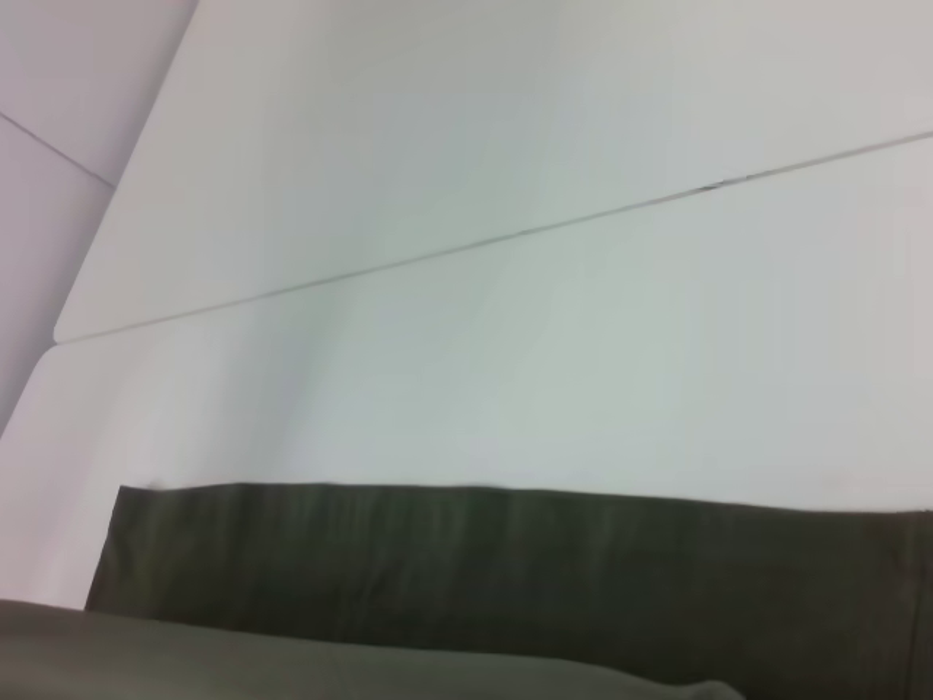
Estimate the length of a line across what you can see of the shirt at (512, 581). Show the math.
Actual span ≈ 7.3 cm
Edges: (509, 654), (517, 491)
Span in pixels = √((517 − 509)² + (654 − 491)²) = 163 px
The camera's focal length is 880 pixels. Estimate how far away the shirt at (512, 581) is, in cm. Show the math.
Depth = focal length × actual span ÷ span in pixels = 880 × 7.3 ÷ 163 = 39.4 cm
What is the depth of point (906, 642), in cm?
27.4
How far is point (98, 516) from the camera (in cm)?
65.8
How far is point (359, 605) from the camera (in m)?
0.441
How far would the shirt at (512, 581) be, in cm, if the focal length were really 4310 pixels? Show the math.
Depth = focal length × actual span ÷ span in pixels = 4310 × 7.3 ÷ 163 = 193.0 cm
